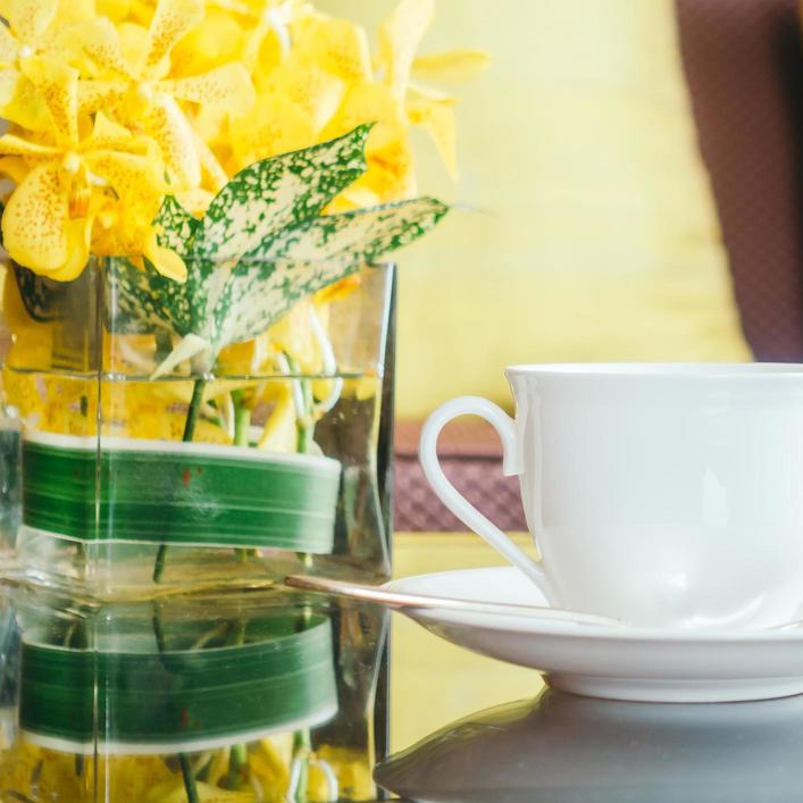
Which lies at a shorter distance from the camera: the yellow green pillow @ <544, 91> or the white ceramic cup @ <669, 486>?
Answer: The white ceramic cup.
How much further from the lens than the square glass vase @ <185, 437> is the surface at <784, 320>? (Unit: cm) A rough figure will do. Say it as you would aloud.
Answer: Ninety-three centimetres.
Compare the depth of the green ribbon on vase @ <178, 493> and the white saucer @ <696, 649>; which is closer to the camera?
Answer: The white saucer.
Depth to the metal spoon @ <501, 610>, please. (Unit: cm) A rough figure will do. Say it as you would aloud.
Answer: Seventy-two centimetres.
